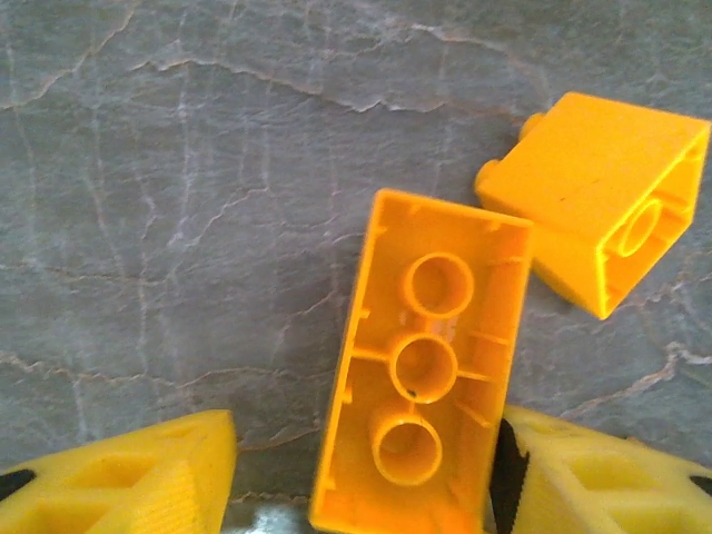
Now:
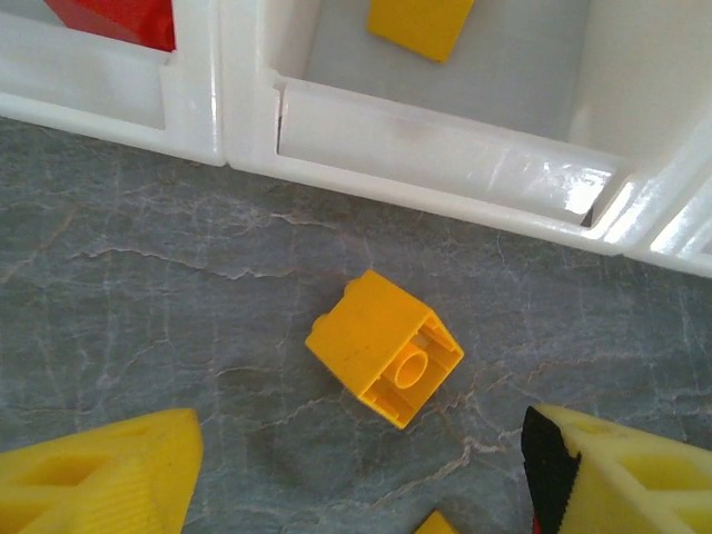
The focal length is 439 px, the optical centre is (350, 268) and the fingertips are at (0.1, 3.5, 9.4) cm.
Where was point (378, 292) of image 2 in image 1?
[594, 115]
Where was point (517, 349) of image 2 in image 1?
out of view
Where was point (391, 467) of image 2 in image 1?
[569, 377]
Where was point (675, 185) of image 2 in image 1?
out of view
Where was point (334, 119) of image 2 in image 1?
out of view
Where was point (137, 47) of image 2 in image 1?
out of view
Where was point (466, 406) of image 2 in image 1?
[672, 301]
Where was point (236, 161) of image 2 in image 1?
out of view
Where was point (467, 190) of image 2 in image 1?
out of view
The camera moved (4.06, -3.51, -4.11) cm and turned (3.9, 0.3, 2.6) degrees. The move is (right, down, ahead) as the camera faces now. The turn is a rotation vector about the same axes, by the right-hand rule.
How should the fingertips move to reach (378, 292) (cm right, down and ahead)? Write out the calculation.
Same point in image 1: (594, 115)
Lens distortion: small
Corrected for the turn = (594, 115) rotated by (-3.9, -0.3, -2.6) degrees = (579, 138)
Shift in x = 579 - 378 = 201 px
Pixels from centre = 579 - 350 = 229 px
Depth = (focal length * move right - pixels from centre * move ahead) / shift = (439 * 4.06 - 229 * (-4.11)) / 201 = (1782.34 - (-941.19)) / 201 = 2723.53 / 201 = 13.5 cm
Right of the camera = (x - centre x) * depth / focal length = (378 - 350) * 13.5 / 439 = 0.9 cm
Down from the camera = (y - centre y) * depth / focal length = (292 - 268) * 13.5 / 439 = 0.7 cm
From the fingertips = (right, down, depth) - fingertips = (0.9, 0.7, 13.5) - (0.1, 3.5, 9.4) = (0.8, -2.8, 4.1) cm
Between the fingers? no
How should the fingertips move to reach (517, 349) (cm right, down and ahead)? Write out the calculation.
Same point in image 1: out of view, so can't triangulate
Depth by eye: about 15.2 cm
Right of the camera = (x - centre x) * depth / focal length = (517 - 350) * 15.2 / 439 = 5.8 cm
Down from the camera = (y - centre y) * depth / focal length = (349 - 268) * 15.2 / 439 = 2.8 cm
From the fingertips = (right, down, depth) - fingertips = (5.8, 2.8, 15.2) - (0.1, 3.5, 9.4) = (5.7, -0.7, 5.8) cm
Between the fingers? no
